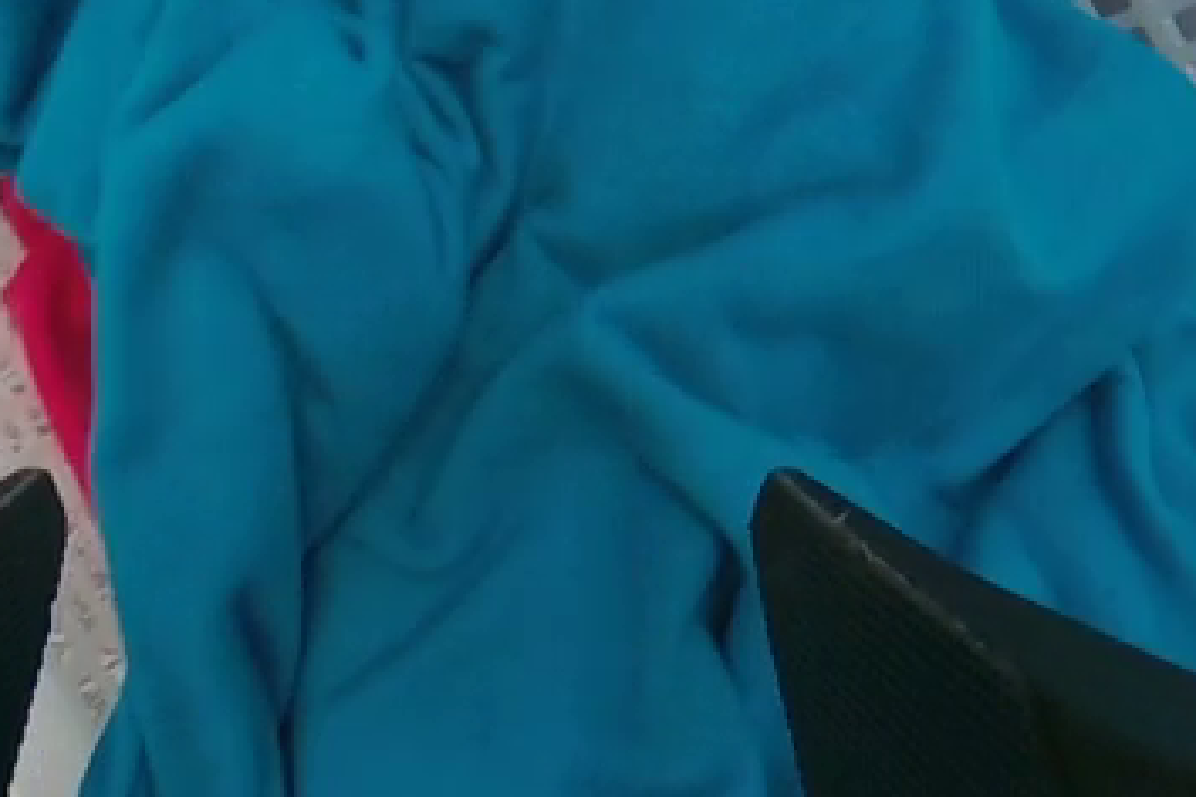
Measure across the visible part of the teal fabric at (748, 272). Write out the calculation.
Physical size ≈ 16.6 cm
Opposite edges: (110, 541), (1191, 86)
Size in pixels = √((1191 - 110)² + (541 - 86)²) = 1173 px
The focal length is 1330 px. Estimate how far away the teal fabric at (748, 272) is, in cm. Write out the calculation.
Distance from the camera = focal length × physical size / size in pixels = 1330 × 16.6 / 1173 = 18.8 cm
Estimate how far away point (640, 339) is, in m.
0.174
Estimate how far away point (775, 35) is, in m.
0.171
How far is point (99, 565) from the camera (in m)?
0.236
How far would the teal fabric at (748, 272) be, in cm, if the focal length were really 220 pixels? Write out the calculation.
Distance from the camera = focal length × physical size / size in pixels = 220 × 16.6 / 1173 = 3.1 cm
